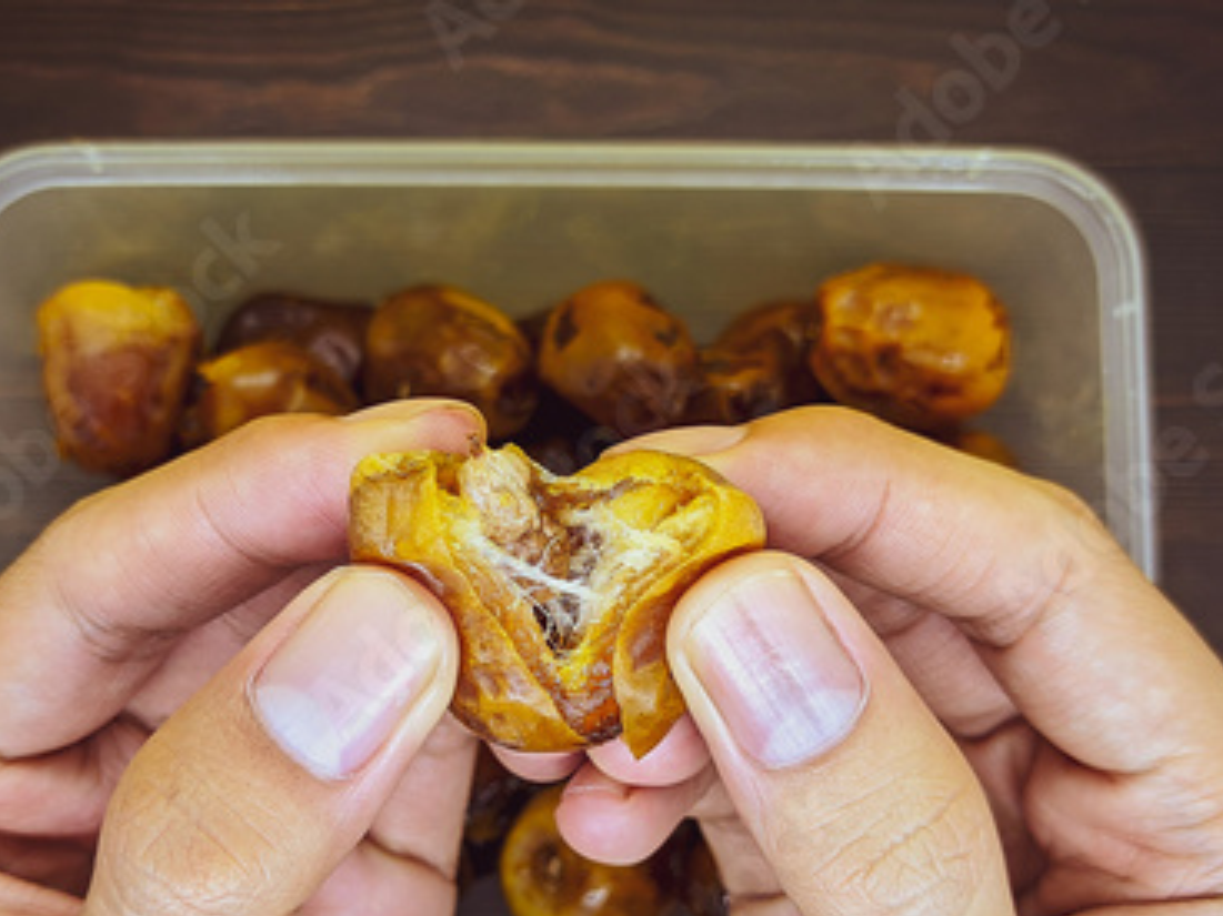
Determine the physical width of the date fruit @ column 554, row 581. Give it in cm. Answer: 3.4 centimeters
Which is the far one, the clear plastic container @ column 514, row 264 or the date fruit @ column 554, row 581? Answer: the clear plastic container
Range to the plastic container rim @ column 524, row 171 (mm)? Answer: 290 millimeters
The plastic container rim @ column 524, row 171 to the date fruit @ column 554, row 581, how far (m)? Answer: 0.099 meters
